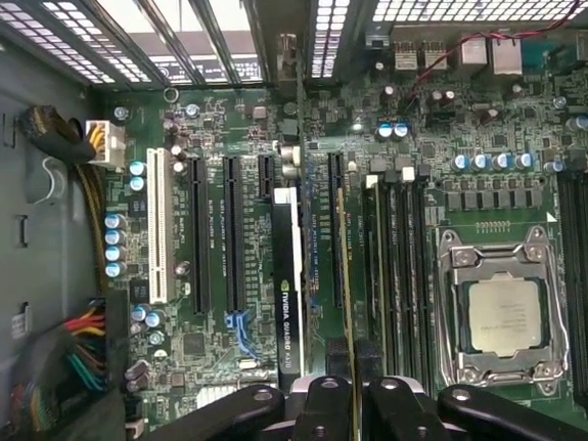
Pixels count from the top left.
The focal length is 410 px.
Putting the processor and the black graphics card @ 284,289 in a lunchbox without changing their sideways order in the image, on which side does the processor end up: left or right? Right
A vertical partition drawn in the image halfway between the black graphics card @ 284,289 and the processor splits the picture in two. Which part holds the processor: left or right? Right
